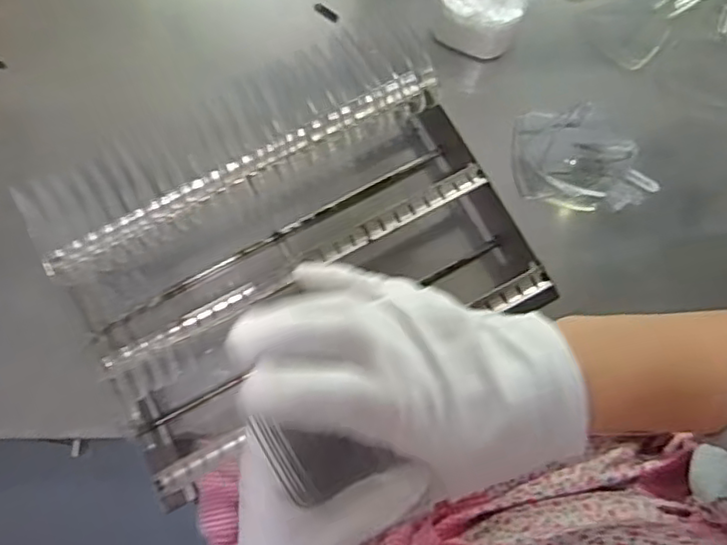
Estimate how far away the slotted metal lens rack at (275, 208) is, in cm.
50.9
